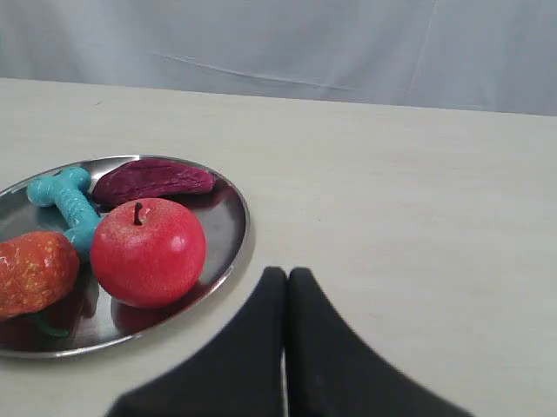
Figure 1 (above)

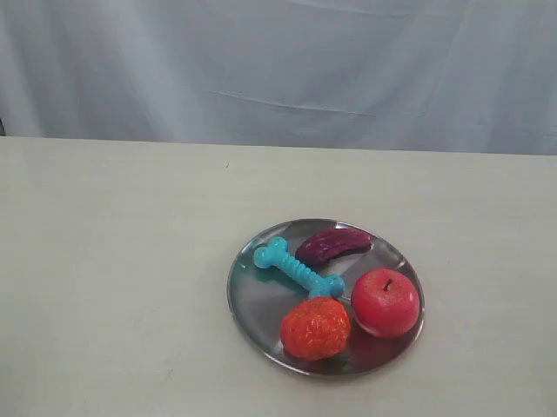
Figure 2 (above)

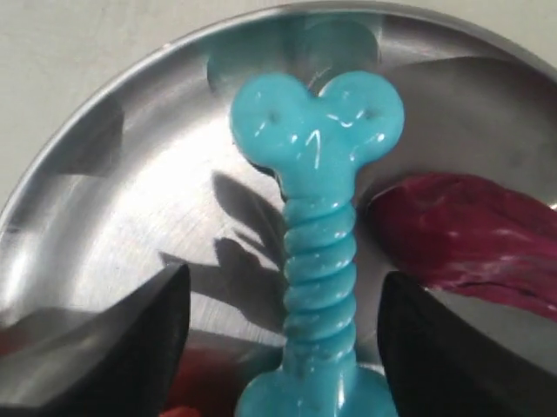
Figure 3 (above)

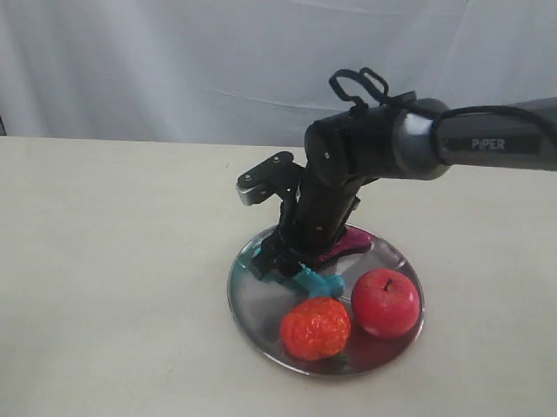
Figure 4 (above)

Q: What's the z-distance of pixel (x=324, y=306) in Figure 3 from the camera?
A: Roughly 13.7 cm.
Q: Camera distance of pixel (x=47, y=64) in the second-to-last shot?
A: Roughly 16.3 cm.
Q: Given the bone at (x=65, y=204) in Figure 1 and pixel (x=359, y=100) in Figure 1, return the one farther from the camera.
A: Pixel (x=359, y=100) in Figure 1.
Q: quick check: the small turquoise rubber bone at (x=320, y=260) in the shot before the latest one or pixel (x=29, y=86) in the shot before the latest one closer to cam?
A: The small turquoise rubber bone at (x=320, y=260) in the shot before the latest one.
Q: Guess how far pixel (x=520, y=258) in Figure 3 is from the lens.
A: Roughly 14.1 cm.
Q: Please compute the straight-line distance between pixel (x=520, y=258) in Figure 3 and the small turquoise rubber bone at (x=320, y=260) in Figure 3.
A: Roughly 6.5 cm.
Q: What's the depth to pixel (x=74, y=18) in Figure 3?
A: Roughly 16.1 cm.
